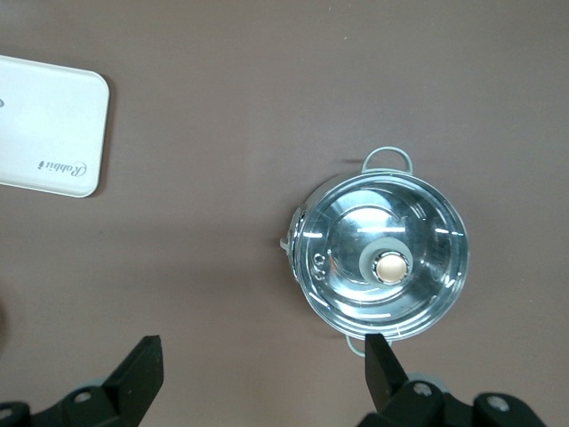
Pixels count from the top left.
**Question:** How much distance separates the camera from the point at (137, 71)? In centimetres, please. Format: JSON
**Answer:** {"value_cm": 60.1}

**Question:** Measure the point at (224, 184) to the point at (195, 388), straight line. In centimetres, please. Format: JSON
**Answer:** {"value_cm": 39.0}

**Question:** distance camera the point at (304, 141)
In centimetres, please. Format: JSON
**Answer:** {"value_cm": 60.3}

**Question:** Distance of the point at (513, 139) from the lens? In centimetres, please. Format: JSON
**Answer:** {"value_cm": 59.1}

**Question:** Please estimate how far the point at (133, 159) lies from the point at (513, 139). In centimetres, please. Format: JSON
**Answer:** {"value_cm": 66.8}

